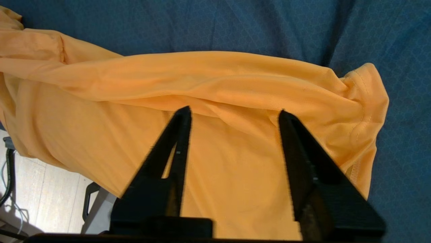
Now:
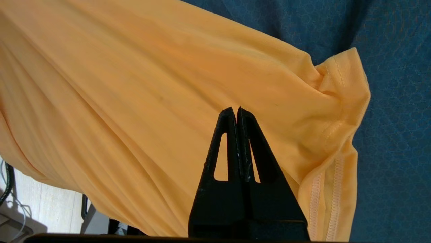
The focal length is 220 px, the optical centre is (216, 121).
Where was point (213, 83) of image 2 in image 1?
[223, 76]
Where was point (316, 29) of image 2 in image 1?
[308, 34]
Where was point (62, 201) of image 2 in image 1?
[61, 205]
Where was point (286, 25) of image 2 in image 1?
[284, 30]
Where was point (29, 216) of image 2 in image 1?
[27, 220]
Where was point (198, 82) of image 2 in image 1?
[210, 76]
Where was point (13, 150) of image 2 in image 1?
[38, 138]
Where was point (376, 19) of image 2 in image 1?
[355, 27]
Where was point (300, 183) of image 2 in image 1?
hidden
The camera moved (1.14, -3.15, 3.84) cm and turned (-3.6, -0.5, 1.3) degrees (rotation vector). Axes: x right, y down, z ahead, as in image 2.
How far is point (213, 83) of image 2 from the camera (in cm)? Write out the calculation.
Match in image 1: (223, 76)
Lens distortion: small
With the camera's turn undone = (223, 76) rotated by (3.6, 0.5, -1.3) degrees = (224, 61)
Parallax in y = 61 - 83 = -22 px
Pixels from centre = 61 - 121 = -60 px
Depth = (focal length × move down - pixels from centre × move ahead) / parallax = (220 × (-3.15) - (-60) × 3.84) / (-22) = (-693 - (-230.4)) / (-22) = -462.6 / (-22) = 21.0 cm
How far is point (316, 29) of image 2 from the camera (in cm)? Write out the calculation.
Match in image 1: (308, 34)
Lens distortion: small
With the camera's turn undone = (308, 34) rotated by (3.6, 0.5, -1.3) degrees = (311, 15)
Parallax in y = 15 - 29 = -14 px
Pixels from centre = 15 - 121 = -106 px
Depth = (focal length × move down - pixels from centre × move ahead) / parallax = (220 × (-3.15) - (-106) × 3.84) / (-14) = (-693 - (-407.04)) / (-14) = -285.96 / (-14) = 20.4 cm
